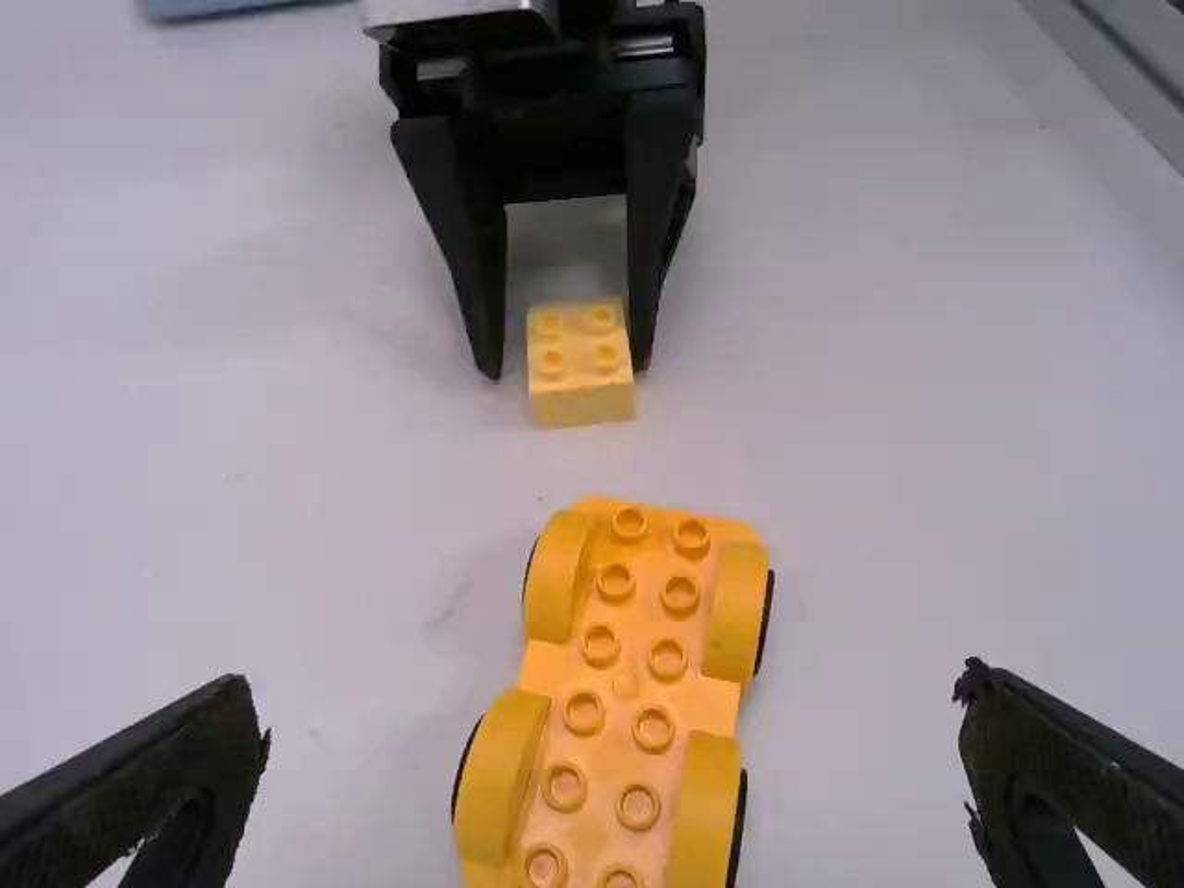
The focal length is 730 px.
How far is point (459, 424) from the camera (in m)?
0.237
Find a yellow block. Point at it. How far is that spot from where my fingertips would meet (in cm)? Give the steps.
Where the fingertips would meet: at (611, 713), depth ≈ 9.5 cm
Yellow block: at (578, 343), depth ≈ 22.8 cm
Forward = object depth - fingertip depth = 22.8 - 9.5 = 13.3 cm
Right of the fingertips ≈ -1.0 cm
Down from the fingertips ≈ -6.8 cm
Total distance = √(forward² + right² + down²) = √(13.3² + (-1.0)² + (-6.8)²) = 15.0 cm
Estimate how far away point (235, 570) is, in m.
0.213
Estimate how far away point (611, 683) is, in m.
0.164
